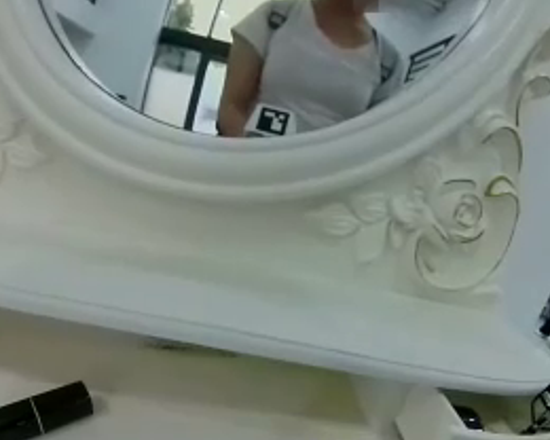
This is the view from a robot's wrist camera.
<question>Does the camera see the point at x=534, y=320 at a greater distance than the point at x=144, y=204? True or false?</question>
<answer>true</answer>
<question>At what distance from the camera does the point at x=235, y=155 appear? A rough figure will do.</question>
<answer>25 centimetres</answer>
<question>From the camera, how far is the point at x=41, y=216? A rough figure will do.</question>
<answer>26 centimetres</answer>
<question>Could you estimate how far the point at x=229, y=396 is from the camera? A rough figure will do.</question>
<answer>24 centimetres</answer>
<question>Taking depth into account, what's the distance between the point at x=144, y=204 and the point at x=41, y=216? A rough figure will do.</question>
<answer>10 centimetres</answer>
